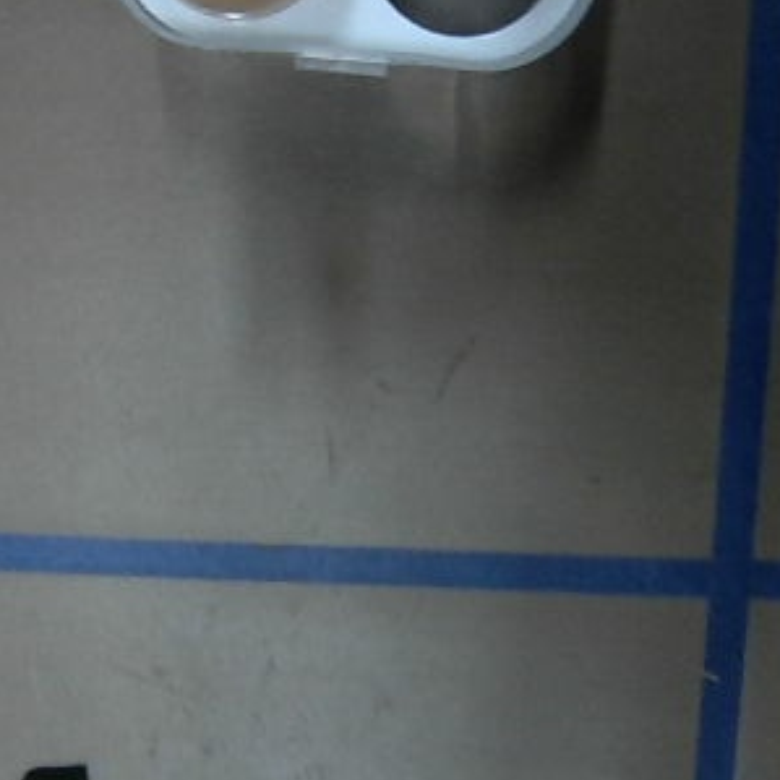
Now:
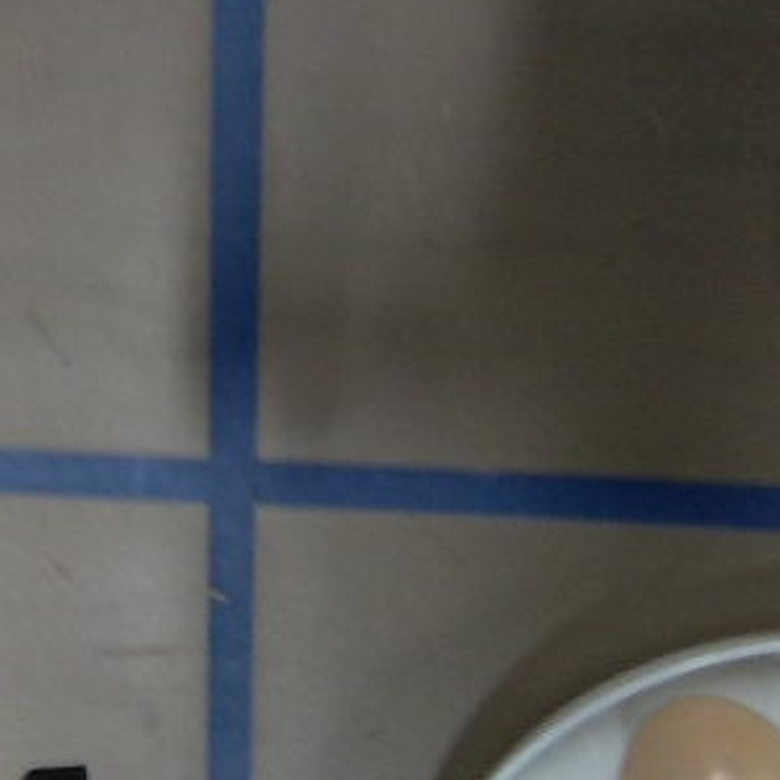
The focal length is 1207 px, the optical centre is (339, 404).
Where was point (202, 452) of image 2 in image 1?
[706, 555]
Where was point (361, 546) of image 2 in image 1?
out of view
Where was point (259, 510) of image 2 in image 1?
[752, 601]
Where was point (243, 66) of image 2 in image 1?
[762, 241]
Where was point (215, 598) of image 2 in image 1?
[708, 677]
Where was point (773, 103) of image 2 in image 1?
out of view
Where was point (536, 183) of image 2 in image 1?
out of view
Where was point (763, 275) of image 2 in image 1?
out of view
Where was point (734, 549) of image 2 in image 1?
out of view
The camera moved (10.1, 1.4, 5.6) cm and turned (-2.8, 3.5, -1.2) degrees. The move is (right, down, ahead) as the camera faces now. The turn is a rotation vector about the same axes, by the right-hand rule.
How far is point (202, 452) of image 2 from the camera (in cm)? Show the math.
Match in image 1: (706, 555)
Lens distortion: small
Corrected for the turn = (706, 555) rotated by (2.8, -3.5, 1.2) degrees = (623, 500)
Shift in x = 623 − 202 = 421 px
Pixels from centre = 623 − 339 = 284 px
Depth = (focal length × move right − pixels from centre × move ahead) ÷ shift = (1207 × 10.1 − 284 × 5.6) ÷ 421 = (12190.7 − 1590.4) ÷ 421 = 10600.3 ÷ 421 = 25.2 cm
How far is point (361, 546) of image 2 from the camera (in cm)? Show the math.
Match in image 1: out of view, so can't triangulate
Estimated depth ≈ 25.7 cm
